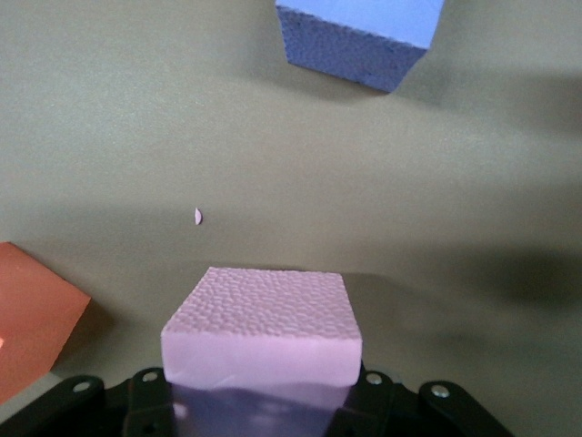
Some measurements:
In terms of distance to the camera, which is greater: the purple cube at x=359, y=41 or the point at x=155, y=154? point at x=155, y=154
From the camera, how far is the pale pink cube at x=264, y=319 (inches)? 4.4
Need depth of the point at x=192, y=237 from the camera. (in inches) 7.9
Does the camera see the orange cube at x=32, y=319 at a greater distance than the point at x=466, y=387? No
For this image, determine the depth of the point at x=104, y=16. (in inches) 7.4
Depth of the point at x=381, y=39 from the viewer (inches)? 5.2
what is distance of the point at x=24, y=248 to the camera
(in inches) 8.2
